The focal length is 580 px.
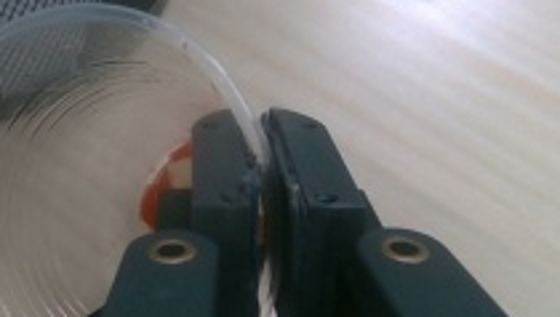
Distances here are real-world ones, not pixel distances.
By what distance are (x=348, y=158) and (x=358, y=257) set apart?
0.521ft

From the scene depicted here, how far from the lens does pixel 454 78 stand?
0.26 m

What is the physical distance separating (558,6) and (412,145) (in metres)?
0.11

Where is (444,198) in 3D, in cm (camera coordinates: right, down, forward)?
(6.0, 1.4, 22.9)

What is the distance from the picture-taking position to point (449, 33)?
0.27 metres

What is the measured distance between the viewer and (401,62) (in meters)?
0.26

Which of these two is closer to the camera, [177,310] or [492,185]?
[177,310]

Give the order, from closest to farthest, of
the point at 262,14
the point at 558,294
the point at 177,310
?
the point at 177,310, the point at 558,294, the point at 262,14

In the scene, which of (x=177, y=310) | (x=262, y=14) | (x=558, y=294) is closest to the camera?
(x=177, y=310)

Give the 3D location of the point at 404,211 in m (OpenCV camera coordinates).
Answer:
(0.045, 0.019, 0.223)

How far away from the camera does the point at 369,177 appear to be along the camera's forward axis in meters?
0.23

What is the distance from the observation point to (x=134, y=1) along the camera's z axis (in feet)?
0.75

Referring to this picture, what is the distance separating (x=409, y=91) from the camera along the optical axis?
24.9cm

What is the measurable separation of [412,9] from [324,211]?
215 millimetres

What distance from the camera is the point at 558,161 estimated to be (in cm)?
24.5

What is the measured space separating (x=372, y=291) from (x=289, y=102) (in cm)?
17.4

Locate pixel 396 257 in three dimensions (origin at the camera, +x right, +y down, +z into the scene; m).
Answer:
(0.013, 0.011, 0.071)

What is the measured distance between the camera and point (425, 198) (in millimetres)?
227

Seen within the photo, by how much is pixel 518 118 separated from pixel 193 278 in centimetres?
21.7

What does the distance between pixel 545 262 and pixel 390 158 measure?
64 mm

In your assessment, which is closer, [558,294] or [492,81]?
[558,294]

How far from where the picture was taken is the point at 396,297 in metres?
0.06

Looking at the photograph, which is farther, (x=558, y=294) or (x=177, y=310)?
(x=558, y=294)
